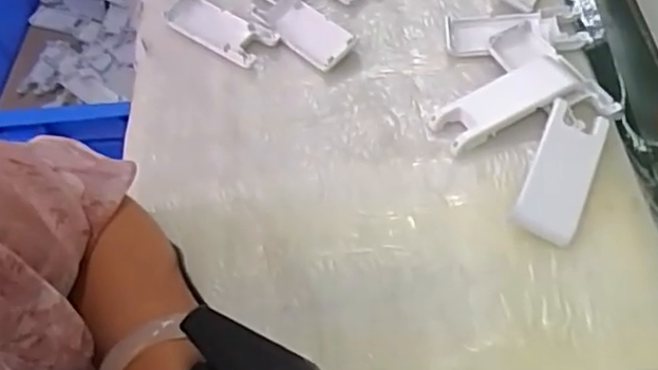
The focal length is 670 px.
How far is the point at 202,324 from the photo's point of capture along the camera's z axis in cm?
30.5

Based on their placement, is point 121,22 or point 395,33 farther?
point 121,22

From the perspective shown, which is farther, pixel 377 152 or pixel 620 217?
pixel 377 152

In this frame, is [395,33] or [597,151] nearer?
[597,151]

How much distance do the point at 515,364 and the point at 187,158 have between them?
0.265 m

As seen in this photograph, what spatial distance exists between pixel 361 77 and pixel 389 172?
9.7 centimetres

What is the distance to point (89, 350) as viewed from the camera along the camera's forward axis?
320 mm

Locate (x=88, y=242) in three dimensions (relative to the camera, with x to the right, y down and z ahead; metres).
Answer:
(-0.127, 0.030, 0.352)

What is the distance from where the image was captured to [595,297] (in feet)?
1.292

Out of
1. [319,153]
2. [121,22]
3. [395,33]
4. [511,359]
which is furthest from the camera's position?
[121,22]

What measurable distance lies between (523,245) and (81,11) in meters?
0.846

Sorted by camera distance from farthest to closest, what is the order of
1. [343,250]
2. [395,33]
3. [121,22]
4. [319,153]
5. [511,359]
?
[121,22] → [395,33] → [319,153] → [343,250] → [511,359]

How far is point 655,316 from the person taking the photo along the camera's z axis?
386mm

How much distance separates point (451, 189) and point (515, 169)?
4.8cm

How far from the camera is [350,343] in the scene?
15.62 inches

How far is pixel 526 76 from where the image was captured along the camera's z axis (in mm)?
474

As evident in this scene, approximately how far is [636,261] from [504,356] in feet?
0.328

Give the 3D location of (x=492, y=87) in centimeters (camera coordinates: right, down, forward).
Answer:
(11.7, -7.0, 47.4)

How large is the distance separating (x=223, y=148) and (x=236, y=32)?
11.5 cm

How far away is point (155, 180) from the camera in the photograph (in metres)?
0.476

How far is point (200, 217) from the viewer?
45.4 cm

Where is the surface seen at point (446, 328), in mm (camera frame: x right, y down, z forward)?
(69, 84, 398)

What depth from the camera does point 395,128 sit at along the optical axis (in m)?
0.485
